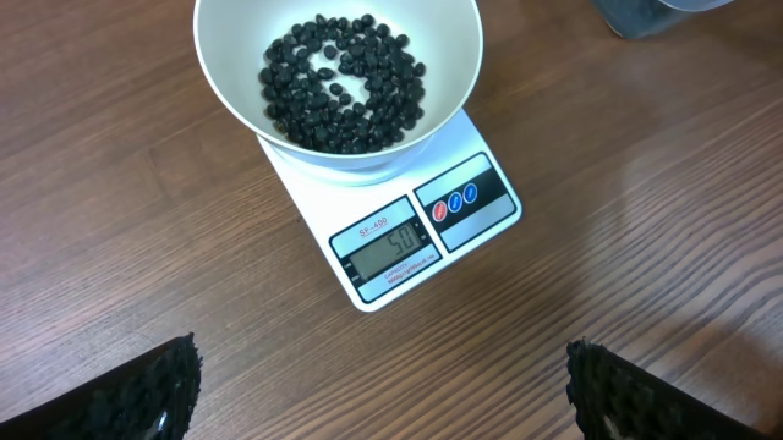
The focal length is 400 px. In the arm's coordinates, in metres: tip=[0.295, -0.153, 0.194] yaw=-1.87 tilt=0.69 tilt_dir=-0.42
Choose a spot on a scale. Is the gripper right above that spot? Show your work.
Scale: pixel (400, 215)
Spot straight below the gripper: (363, 329)
Offset right in the picture ≈ 0.025 m
Offset up in the picture ≈ 0.082 m
Picture right, in the arm's axes = (cos(yaw), sin(yaw)) = (cos(-1.87), sin(-1.87)) = (-0.295, -0.956)
Picture up, in the arm's axes = (-sin(yaw), cos(yaw)) = (0.956, -0.295)
Move = offset right × picture right + offset up × picture up = 0.025 × (-0.295, -0.956) + 0.082 × (0.956, -0.295) = (0.071, -0.048) m
New position = tip + move = (0.295, -0.153) + (0.071, -0.048) = (0.366, -0.201) m
Distance to move = √(0.071² + (-0.048)²) = 0.086 m
Lined up (within 0.02 m)? 0.086 ≥ 0.02, so no
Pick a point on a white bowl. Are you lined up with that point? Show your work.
White bowl: pixel (237, 25)
Spot straight below the gripper: (363, 329)
Offset right in the picture ≈ -0.088 m
Offset up in the picture ≈ 0.191 m
Picture right, in the arm's axes = (cos(yaw), sin(yaw)) = (cos(-1.87), sin(-1.87)) = (-0.295, -0.956)
Picture up, in the arm's axes = (-sin(yaw), cos(yaw)) = (0.956, -0.295)
Move = offset right × picture right + offset up × picture up = -0.088 × (-0.295, -0.956) + 0.191 × (0.956, -0.295) = (0.209, 0.028) m
New position = tip + move = (0.295, -0.153) + (0.209, 0.028) = (0.504, -0.125) m
Distance to move = √(0.209² + 0.028²) = 0.211 m
Lined up (within 0.02 m)? 0.211 ≥ 0.02, so no
